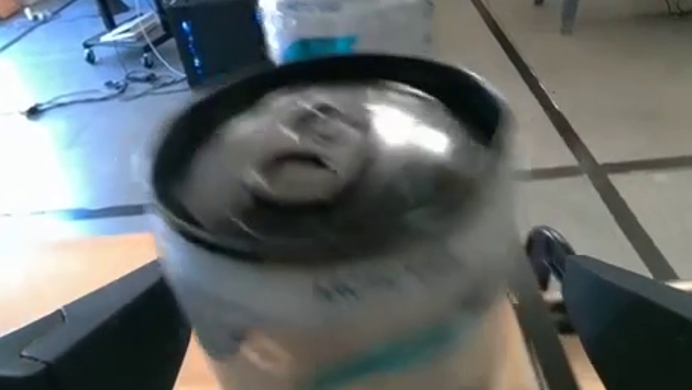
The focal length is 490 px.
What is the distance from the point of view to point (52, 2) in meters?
4.63

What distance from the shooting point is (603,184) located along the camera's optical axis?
1867 millimetres

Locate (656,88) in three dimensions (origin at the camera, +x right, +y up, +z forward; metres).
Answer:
(1.525, 0.522, 2.397)

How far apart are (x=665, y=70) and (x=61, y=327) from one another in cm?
305.7

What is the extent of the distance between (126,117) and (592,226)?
235.3 cm

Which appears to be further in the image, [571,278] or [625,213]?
[625,213]

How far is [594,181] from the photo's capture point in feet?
6.20

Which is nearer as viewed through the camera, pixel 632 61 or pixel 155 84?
pixel 632 61

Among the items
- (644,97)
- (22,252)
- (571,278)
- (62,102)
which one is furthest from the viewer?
(62,102)

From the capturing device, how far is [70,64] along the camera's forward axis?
11.260 ft

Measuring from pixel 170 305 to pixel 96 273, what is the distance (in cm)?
22.9

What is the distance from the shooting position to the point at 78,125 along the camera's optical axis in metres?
2.69

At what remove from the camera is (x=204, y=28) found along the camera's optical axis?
2.69 metres

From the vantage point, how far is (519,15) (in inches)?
130.72

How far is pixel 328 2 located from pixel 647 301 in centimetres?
10.9

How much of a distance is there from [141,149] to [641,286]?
2.57 m

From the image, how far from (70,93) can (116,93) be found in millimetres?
312

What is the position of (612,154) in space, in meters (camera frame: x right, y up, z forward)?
(1.092, 0.168, 2.009)

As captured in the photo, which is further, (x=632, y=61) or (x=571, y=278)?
(x=632, y=61)

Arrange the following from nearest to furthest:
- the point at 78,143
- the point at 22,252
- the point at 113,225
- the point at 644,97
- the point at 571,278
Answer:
the point at 571,278 → the point at 22,252 → the point at 113,225 → the point at 644,97 → the point at 78,143

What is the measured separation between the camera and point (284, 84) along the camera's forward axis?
104 mm

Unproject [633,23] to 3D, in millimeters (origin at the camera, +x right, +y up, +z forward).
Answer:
(1790, 1067, 3031)

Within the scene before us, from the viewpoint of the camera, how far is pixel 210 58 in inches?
110.17
